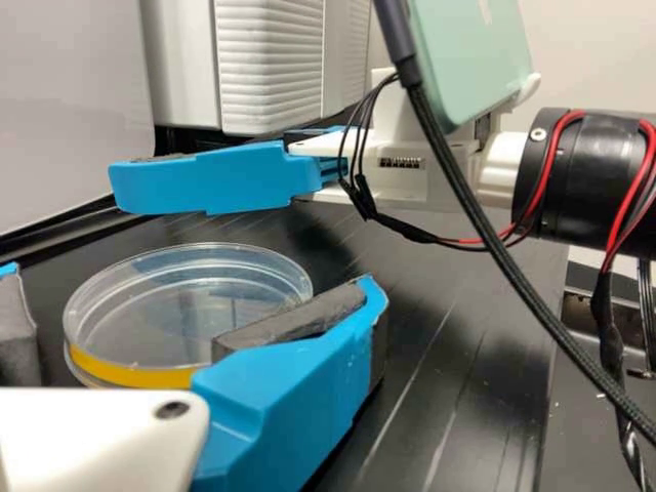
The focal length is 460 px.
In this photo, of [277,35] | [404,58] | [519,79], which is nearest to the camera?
[404,58]

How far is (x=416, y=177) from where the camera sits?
0.219 meters

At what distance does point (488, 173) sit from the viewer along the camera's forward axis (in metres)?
0.196

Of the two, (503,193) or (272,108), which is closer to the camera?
(503,193)

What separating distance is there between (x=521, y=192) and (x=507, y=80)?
1.80 inches

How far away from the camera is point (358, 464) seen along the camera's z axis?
0.134m

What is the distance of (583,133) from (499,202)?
0.041 metres

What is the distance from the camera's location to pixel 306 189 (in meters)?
0.234

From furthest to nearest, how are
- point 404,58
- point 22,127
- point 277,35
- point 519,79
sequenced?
point 277,35 > point 22,127 > point 519,79 > point 404,58

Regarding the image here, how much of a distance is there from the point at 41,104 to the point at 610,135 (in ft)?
1.000

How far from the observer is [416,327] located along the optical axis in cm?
19.9

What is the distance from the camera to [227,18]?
0.374 metres

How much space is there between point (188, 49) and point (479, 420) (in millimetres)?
370

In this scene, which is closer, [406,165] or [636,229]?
[636,229]

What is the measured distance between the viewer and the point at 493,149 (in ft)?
0.645

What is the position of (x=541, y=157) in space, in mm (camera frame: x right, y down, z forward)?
(83, -32, 177)

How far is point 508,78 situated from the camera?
18.9cm

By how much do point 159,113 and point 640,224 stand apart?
0.387 m

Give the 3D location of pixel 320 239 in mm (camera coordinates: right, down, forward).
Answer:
(-3, -2, 287)

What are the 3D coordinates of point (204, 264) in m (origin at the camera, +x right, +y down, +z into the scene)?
(-0.057, 0.011, 0.221)

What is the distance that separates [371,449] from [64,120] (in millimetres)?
284

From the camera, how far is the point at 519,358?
18.2 centimetres

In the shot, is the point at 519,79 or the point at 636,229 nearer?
the point at 636,229
